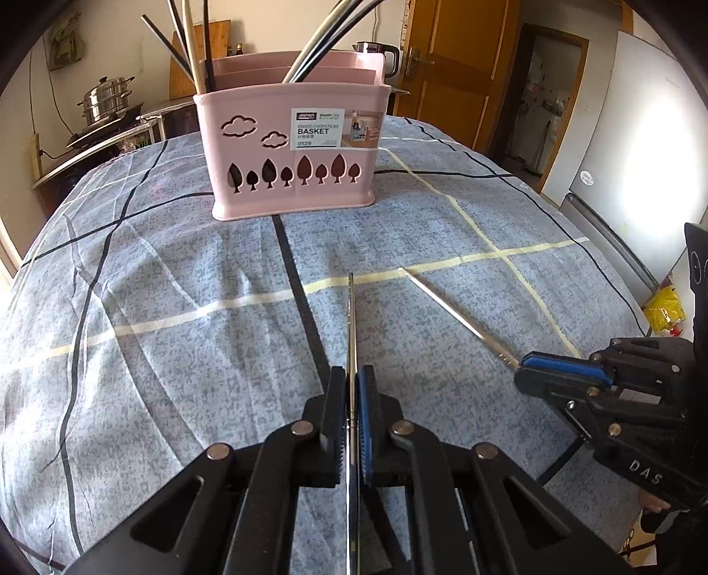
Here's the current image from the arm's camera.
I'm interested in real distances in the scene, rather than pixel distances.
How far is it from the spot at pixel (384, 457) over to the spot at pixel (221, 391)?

84 millimeters

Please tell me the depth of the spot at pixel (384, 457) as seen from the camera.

70 millimeters

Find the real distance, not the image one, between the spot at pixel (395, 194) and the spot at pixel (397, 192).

5 millimeters

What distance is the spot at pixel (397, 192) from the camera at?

252 millimeters

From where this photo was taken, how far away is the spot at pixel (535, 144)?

2576 millimeters

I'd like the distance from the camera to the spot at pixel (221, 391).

115 millimeters

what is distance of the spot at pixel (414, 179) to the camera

278 millimeters

